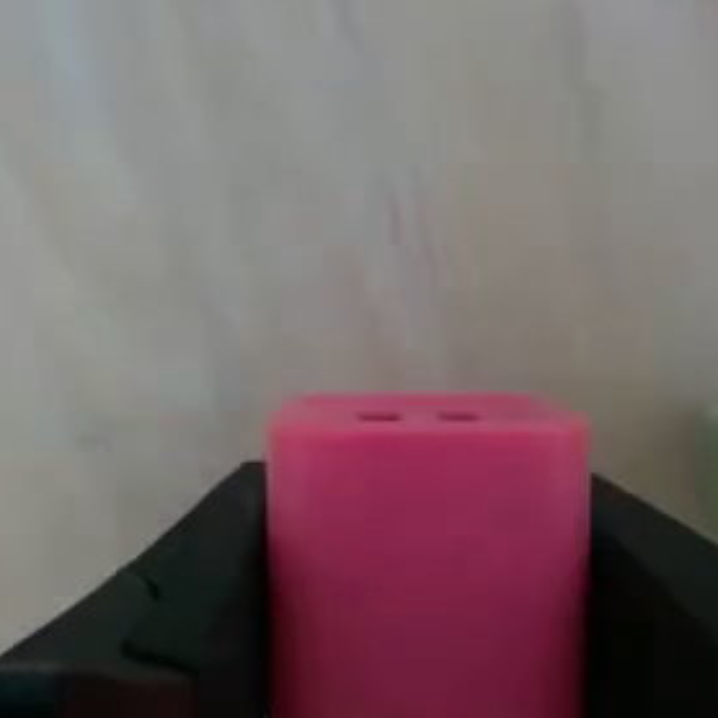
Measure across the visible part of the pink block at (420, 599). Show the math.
Physical size ~ 3.0 cm
Endpoints: (272, 599), (582, 599)
Size in the image = 582 - 272 = 310 px
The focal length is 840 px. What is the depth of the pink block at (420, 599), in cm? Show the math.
Depth = focal length * physical size / size in the image = 840 * 3.0 / 310 = 8.1 cm
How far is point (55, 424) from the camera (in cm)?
13.7
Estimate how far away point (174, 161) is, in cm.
13.6
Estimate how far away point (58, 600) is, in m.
0.137
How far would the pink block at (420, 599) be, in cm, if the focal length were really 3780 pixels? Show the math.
Depth = focal length * physical size / size in the image = 3780 * 3.0 / 310 = 36.6 cm
